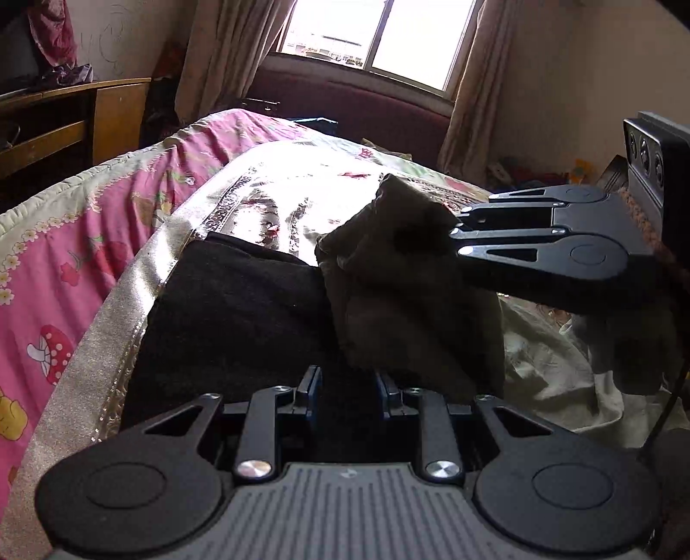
how far away is the surface at <337, 353> from the camera in this shot
I need it in metres. Answer in JSON.
=> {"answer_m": 0.21}
Guess how far the surface at <385, 491> is from the lens. I need it in metres. Answer in JSON.
=> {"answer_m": 0.05}
Is the camera more than 0.1 m away from the surface at <80, 262>? Answer in JSON.
=> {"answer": true}
Can you estimate how far the surface at <429, 102> is from the surface at <507, 175> in metres? Answer in JSON.
=> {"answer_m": 0.79}
Please tell me the depth of the surface at <429, 102> as seen from the camera. I need it in metres. Answer in JSON.
=> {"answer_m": 2.00}
